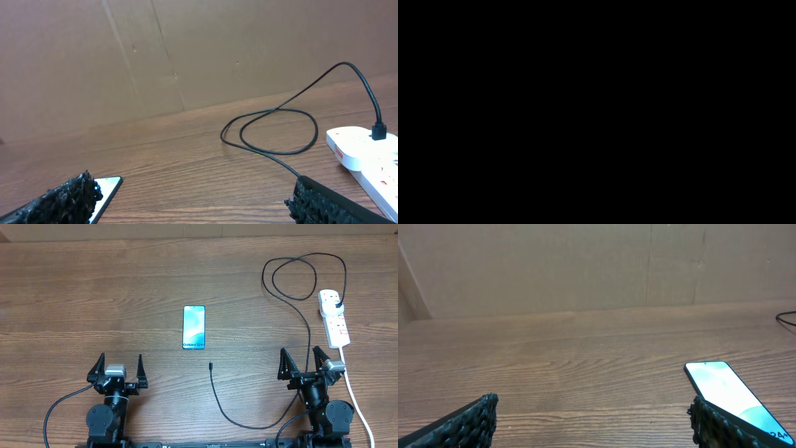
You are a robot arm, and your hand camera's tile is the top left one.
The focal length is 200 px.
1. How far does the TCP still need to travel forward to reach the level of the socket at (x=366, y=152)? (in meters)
Approximately 0.137 m.
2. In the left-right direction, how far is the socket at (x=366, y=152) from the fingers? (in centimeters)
Estimate: 21.3 cm to the right.
